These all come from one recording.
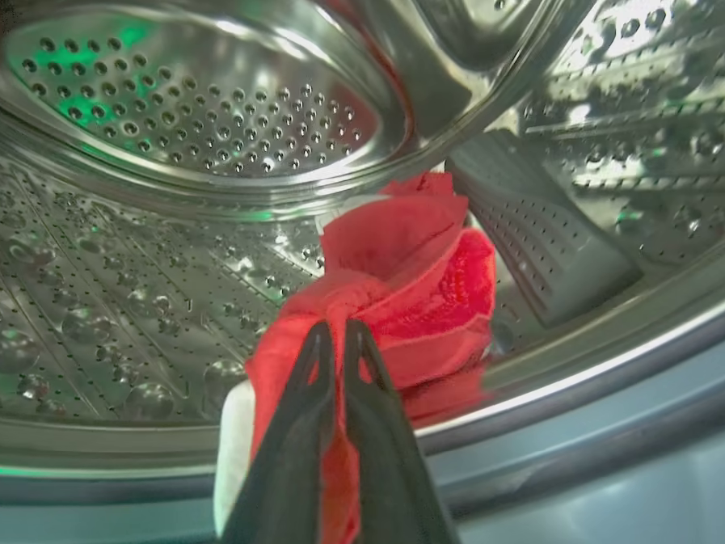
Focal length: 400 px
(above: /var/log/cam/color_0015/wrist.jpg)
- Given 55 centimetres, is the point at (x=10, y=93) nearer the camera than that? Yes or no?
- yes
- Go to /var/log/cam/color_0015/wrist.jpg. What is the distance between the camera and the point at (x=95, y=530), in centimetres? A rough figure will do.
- 13 centimetres
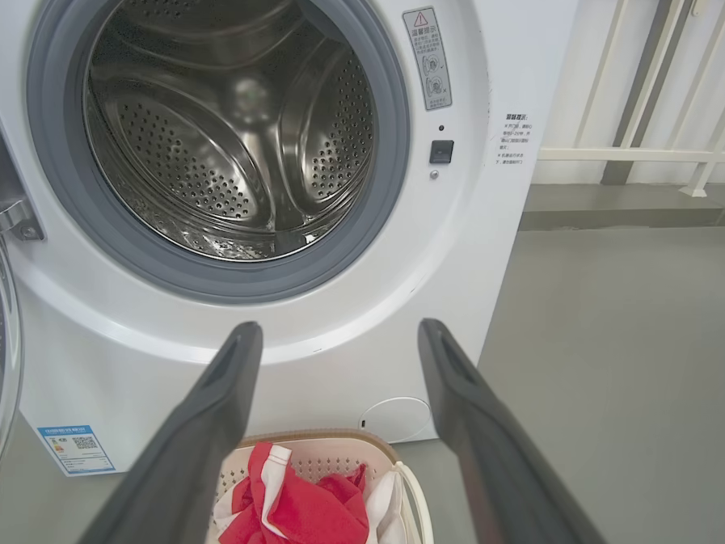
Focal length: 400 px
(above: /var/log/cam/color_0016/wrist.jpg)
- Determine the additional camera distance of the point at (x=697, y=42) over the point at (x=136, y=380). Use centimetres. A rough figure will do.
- 85 centimetres
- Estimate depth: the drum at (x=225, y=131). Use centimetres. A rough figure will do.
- 67 centimetres
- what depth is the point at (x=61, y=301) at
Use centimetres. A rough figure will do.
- 38 centimetres
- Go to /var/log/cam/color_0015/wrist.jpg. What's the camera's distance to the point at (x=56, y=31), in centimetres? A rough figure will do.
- 24 centimetres
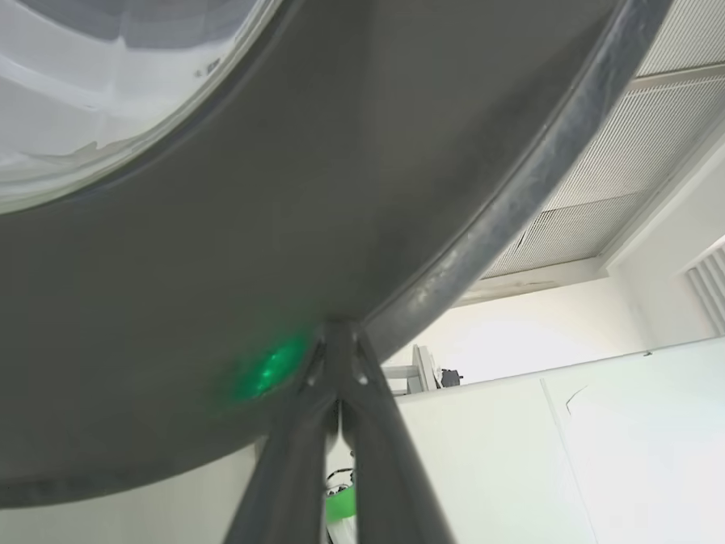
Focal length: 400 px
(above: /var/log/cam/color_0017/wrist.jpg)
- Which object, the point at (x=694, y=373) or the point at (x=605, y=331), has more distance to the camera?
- the point at (x=605, y=331)
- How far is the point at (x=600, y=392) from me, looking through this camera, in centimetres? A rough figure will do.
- 148 centimetres
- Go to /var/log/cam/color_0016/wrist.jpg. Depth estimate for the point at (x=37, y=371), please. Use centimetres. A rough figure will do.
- 41 centimetres
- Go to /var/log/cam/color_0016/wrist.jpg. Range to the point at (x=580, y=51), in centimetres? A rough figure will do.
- 127 centimetres
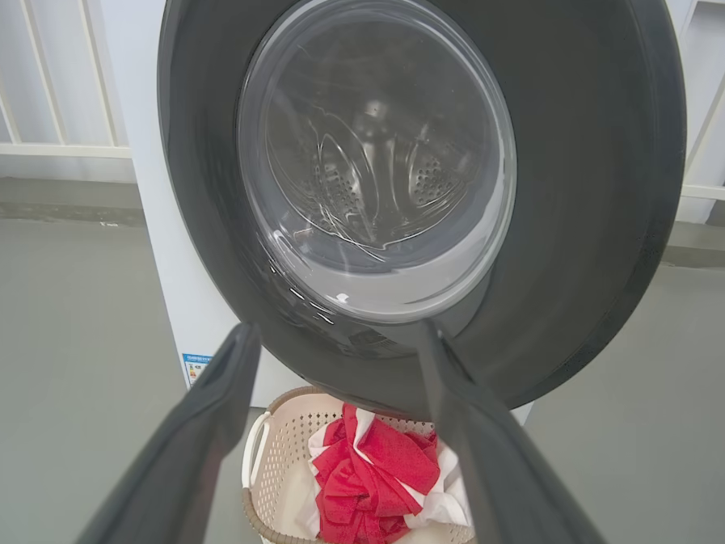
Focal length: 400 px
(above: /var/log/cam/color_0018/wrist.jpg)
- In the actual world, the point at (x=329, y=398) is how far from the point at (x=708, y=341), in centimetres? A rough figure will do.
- 99 centimetres
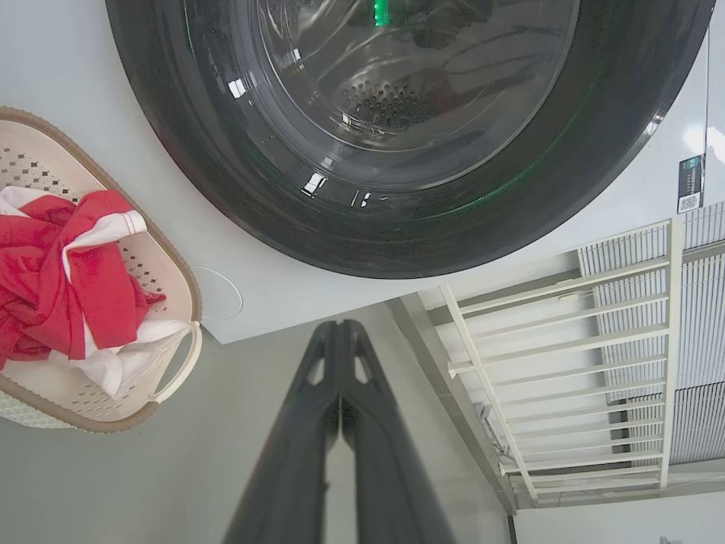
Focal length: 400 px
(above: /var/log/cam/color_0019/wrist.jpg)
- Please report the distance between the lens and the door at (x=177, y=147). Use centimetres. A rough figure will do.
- 39 centimetres
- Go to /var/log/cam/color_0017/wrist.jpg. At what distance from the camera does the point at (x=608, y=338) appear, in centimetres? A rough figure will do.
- 280 centimetres
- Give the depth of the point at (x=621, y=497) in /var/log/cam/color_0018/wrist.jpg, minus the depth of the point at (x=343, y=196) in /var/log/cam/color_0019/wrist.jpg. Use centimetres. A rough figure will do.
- 16 centimetres
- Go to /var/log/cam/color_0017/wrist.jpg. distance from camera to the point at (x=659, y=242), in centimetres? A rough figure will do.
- 271 centimetres
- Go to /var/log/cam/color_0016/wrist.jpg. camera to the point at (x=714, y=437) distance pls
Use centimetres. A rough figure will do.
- 67 centimetres
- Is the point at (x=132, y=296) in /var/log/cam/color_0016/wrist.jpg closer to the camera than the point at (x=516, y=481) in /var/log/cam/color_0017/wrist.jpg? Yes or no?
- yes
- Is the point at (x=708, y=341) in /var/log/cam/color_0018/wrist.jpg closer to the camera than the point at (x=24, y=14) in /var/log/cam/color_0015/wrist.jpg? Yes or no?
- no
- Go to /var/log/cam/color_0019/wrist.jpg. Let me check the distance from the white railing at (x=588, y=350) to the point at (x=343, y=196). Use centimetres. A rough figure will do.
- 180 centimetres
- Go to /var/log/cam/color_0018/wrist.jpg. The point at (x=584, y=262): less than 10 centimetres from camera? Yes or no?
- no
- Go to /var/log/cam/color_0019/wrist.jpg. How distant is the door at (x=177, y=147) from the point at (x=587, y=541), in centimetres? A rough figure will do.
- 317 centimetres
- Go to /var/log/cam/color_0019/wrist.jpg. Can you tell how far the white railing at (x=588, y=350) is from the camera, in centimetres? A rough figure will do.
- 182 centimetres
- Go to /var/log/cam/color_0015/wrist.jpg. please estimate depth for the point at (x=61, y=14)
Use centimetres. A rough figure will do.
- 24 centimetres
